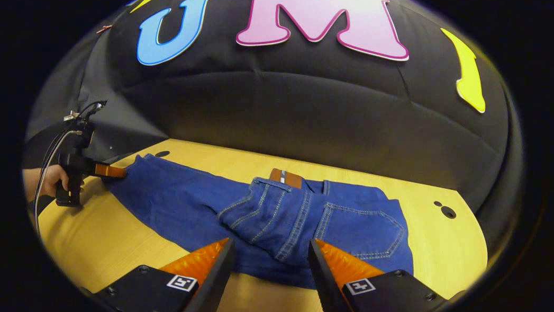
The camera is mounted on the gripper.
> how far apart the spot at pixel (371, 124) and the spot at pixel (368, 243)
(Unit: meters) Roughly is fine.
0.26 meters
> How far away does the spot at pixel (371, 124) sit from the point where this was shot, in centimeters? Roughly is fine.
31 centimeters
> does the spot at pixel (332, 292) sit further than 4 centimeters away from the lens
yep
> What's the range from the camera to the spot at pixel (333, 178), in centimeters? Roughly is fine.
35 centimeters
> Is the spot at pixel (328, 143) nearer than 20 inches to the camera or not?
yep
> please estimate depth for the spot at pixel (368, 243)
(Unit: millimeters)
174 millimeters
